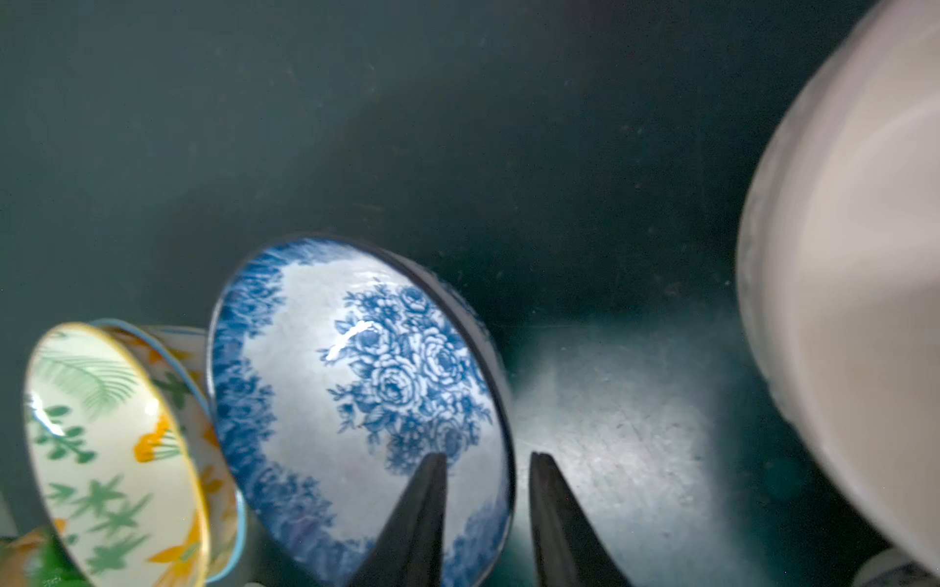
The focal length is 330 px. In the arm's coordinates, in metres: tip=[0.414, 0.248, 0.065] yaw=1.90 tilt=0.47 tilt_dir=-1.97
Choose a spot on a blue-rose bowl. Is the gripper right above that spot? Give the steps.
Blue-rose bowl: pixel (357, 375)
Spot straight below the gripper: (495, 440)
Error right in the image ≈ -0.057 m
Error up in the image ≈ 0.012 m
Image right, in the arm's axes = (cos(yaw), sin(yaw)) = (cos(1.90), sin(1.90)) = (-0.323, 0.946)
Image up, in the arm's axes = (-sin(yaw), cos(yaw)) = (-0.946, -0.323)
Move = error right × image right + error up × image up = -0.057 × (-0.323, 0.946) + 0.012 × (-0.946, -0.323) = (0.007, -0.058) m
Target = tip + move = (0.414, 0.248) + (0.007, -0.058) = (0.421, 0.190) m
Distance to move = √(0.007² + (-0.058)²) = 0.058 m
Lined up (within 0.02 m)? 0.058 ≥ 0.02, so no
